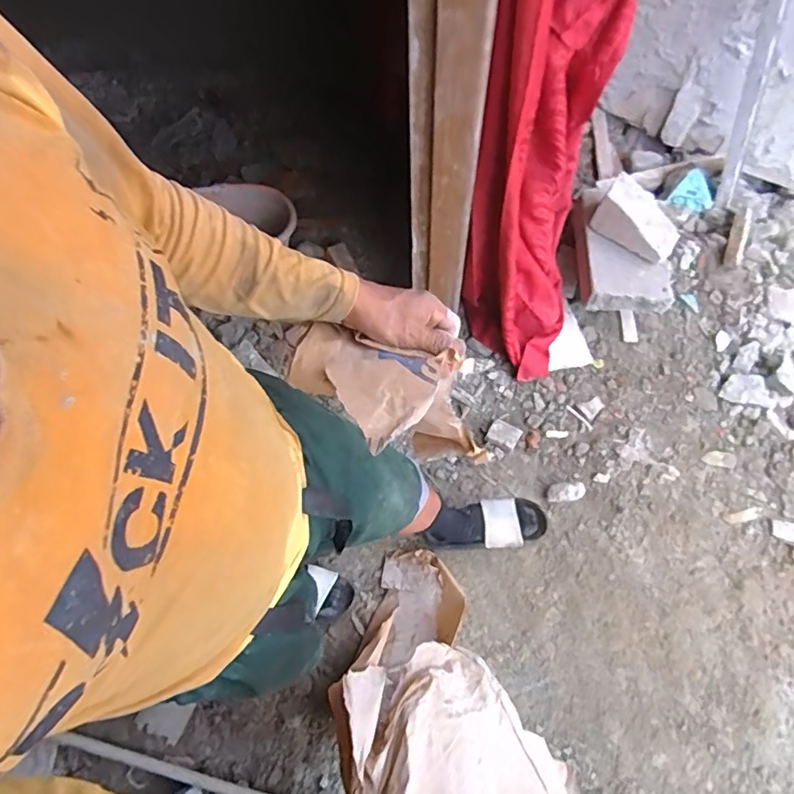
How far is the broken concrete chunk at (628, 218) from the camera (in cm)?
134.1
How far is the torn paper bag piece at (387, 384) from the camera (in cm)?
52.8
